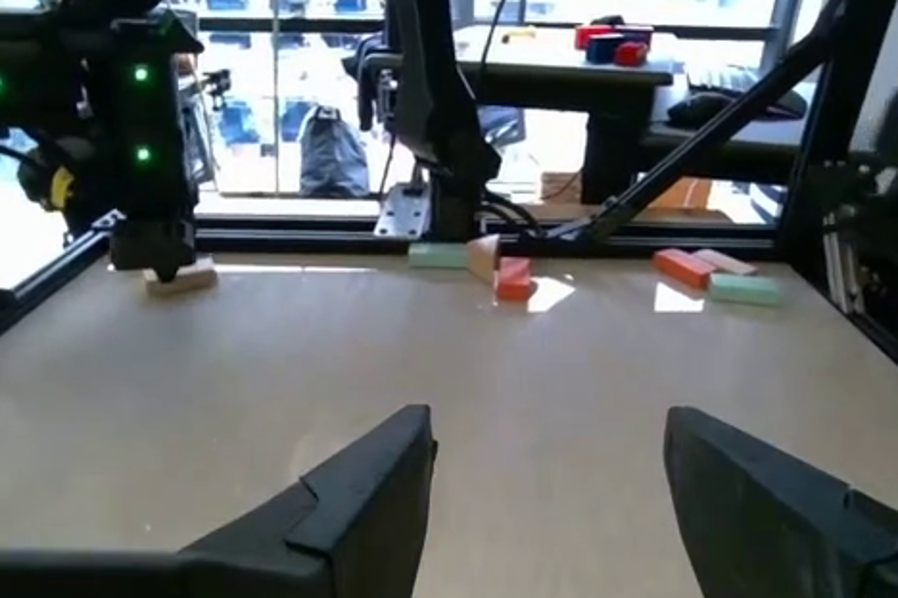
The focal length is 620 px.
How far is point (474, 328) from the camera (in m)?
0.52
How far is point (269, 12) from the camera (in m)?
2.94
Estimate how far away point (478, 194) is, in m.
0.63
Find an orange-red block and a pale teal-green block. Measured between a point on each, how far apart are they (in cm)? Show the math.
Orange-red block: at (689, 269), depth ≈ 59.5 cm
Pale teal-green block: at (732, 288), depth ≈ 56.7 cm
Gap across the image ≈ 3.6 cm
Depth gap = 59.5 - 56.7 = 2.8 cm
Straight-line distance = √(gap across the image² + depth gap²) = √(3.6² + 2.8²) = 4.6 cm
